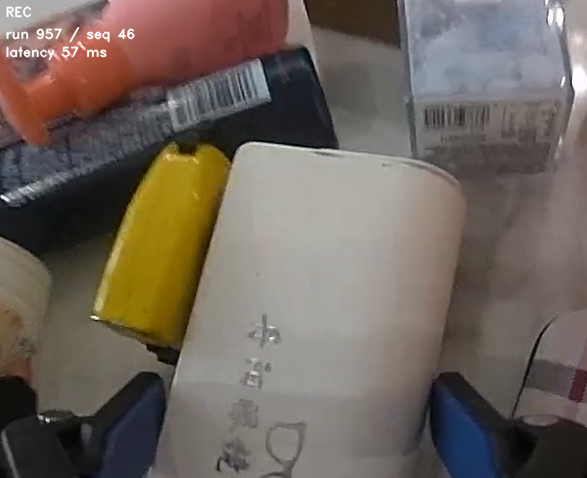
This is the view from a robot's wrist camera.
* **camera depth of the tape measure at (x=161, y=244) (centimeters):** 14.5
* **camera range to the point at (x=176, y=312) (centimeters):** 14.3
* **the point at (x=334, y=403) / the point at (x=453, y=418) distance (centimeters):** 2.3
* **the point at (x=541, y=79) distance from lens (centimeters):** 15.9
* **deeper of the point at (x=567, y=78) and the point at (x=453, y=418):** point at (x=567, y=78)
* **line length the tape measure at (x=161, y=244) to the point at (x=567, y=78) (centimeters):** 10.8
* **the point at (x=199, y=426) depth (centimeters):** 12.9
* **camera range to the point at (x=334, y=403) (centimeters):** 12.6
